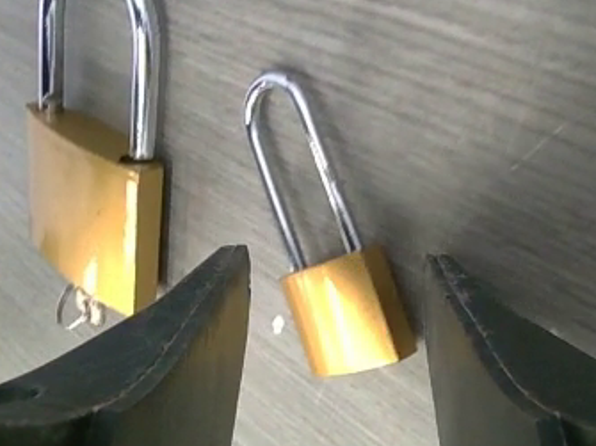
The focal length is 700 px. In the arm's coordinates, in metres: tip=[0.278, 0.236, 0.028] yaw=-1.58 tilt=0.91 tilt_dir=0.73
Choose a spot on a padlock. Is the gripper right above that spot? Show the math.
Padlock: at (346, 304)
Where the gripper would land: (358, 261)
Error right in the picture ≈ -0.002 m
Error up in the picture ≈ -0.010 m
Picture right, in the arm's axes = (cos(yaw), sin(yaw)) = (cos(-1.58), sin(-1.58)) = (-0.009, -1.000)
Picture up, in the arm's axes = (-sin(yaw), cos(yaw)) = (1.000, -0.009)
Move = error right * picture right + error up * picture up = -0.002 * (-0.009, -1.000) + (-0.010) * (1.000, -0.009) = (-0.010, 0.002) m
Target = tip + move = (0.278, 0.236) + (-0.010, 0.002) = (0.268, 0.238) m
Distance to move = sqrt((-0.010)^2 + 0.002^2) = 0.010 m
Lined up (within 0.02 m)? 0.010 < 0.02, so yes
